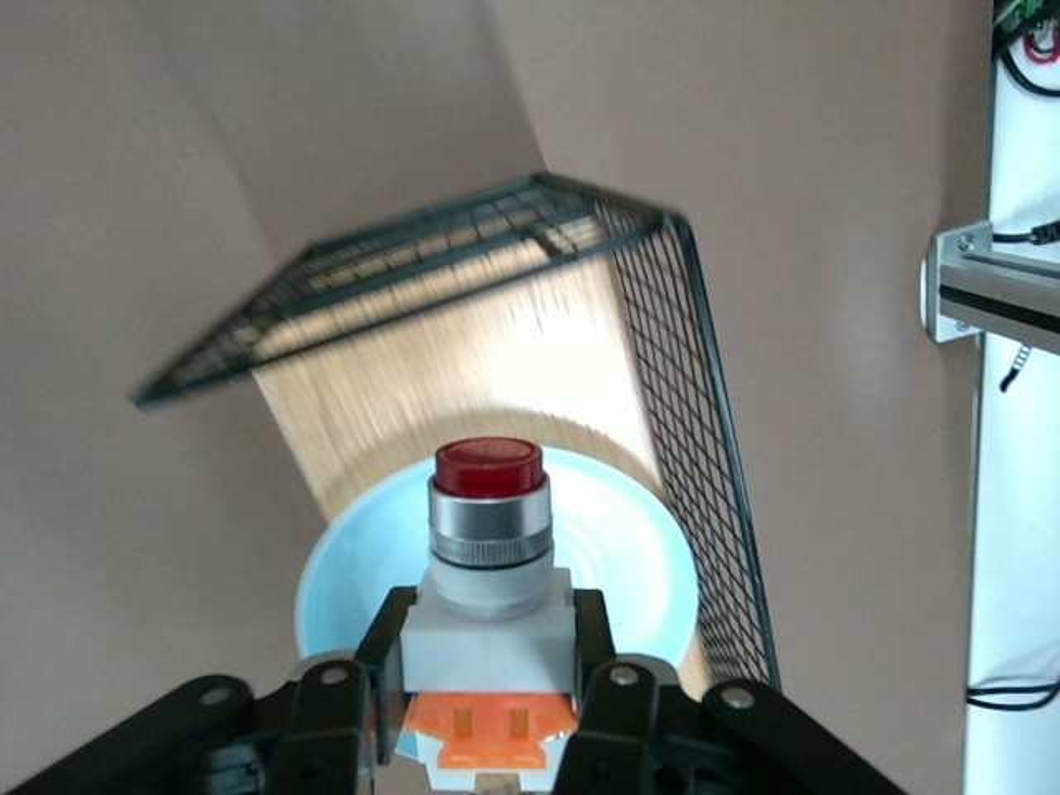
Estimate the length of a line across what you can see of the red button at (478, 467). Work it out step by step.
Physical size ≈ 2.2 cm
Edges: (436, 467), (542, 467)
Apparent size = 542 - 436 = 106 px
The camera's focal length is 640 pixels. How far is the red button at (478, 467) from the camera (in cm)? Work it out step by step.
Distance from the camera = focal length * physical size / apparent size = 640 * 2.2 / 106 = 13.3 cm
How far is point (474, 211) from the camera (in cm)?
37.6
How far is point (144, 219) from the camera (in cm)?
37.9
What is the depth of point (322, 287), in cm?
26.3
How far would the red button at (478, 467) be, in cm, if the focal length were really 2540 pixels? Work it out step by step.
Distance from the camera = focal length * physical size / apparent size = 2540 * 2.2 / 106 = 52.7 cm
